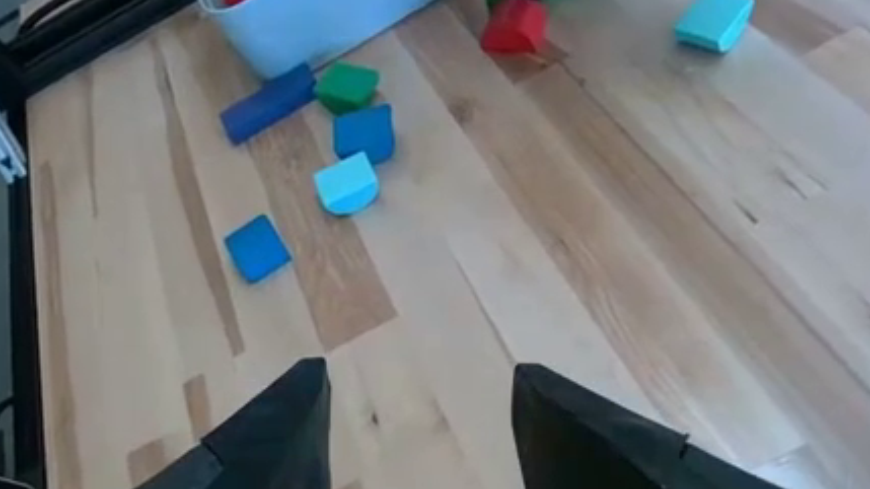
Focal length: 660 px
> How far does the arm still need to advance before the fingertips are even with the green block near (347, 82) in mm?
About 370 mm along the axis.
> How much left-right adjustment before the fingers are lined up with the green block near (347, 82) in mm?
Probably 19 mm to the left.
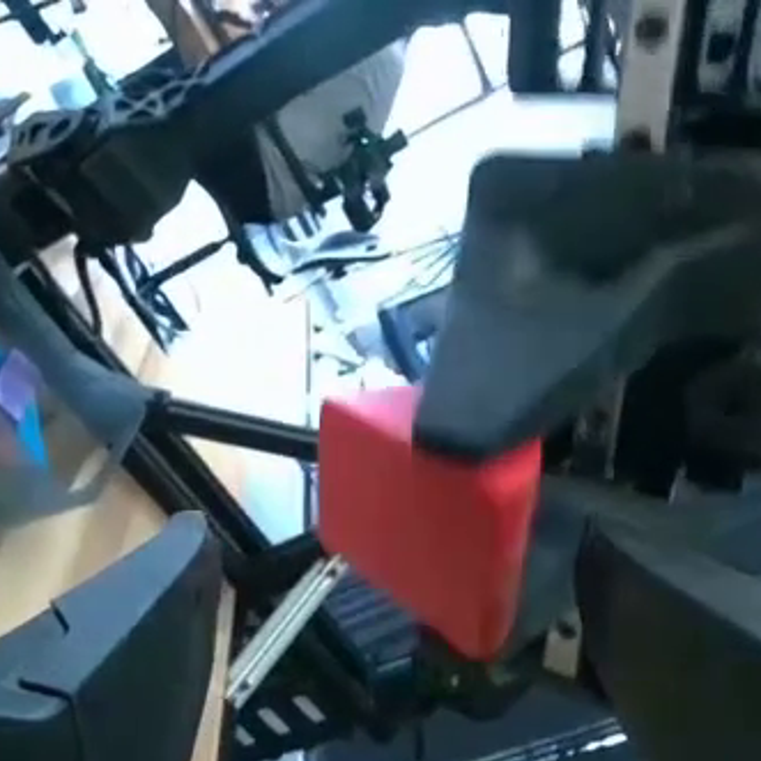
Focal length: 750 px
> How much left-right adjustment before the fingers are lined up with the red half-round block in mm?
Probably 4 mm to the right.
